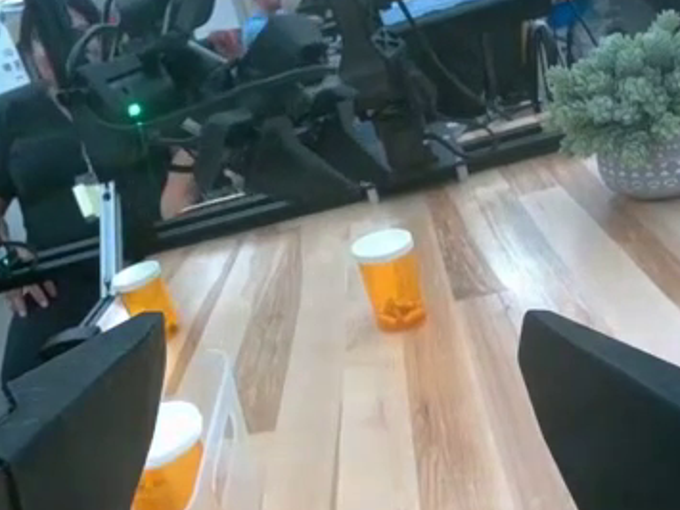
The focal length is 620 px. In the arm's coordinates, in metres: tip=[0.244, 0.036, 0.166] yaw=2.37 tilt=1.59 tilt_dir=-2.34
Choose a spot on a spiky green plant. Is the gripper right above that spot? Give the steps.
Spiky green plant: at (659, 83)
Where the gripper would land: below the picture
Gap right in the picture ≈ 0.253 m
Gap up in the picture ≈ 0.367 m
Picture right, in the arm's axes = (cos(yaw), sin(yaw)) = (cos(2.37), sin(2.37)) = (-0.717, 0.697)
Picture up, in the arm's axes = (-sin(yaw), cos(yaw)) = (-0.697, -0.717)
Move = gap right × picture right + gap up × picture up = 0.253 × (-0.717, 0.697) + 0.367 × (-0.697, -0.717) = (-0.437, -0.087) m
Target = tip + move = (0.244, 0.036) + (-0.437, -0.087) = (-0.193, -0.051) m
Length of the move = √((-0.437)² + (-0.087)²) = 0.446 m
Lined up (within 0.02 m)? 0.446 ≥ 0.02, so no
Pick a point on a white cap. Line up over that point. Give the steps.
White cap: at (387, 244)
Where the gripper would land: below the picture
Gap right in the picture ≈ 0.031 m
Gap up in the picture ≈ 0.326 m
Picture right, in the arm's axes = (cos(yaw), sin(yaw)) = (cos(2.37), sin(2.37)) = (-0.717, 0.697)
Picture up, in the arm's axes = (-sin(yaw), cos(yaw)) = (-0.697, -0.717)
Move = gap right × picture right + gap up × picture up = 0.031 × (-0.717, 0.697) + 0.326 × (-0.697, -0.717) = (-0.249, -0.212) m
Target = tip + move = (0.244, 0.036) + (-0.249, -0.212) = (-0.005, -0.176) m
Length of the move = √((-0.249)² + (-0.212)²) = 0.327 m
Already lined up (within 0.02 m)? 0.327 ≥ 0.02, so no
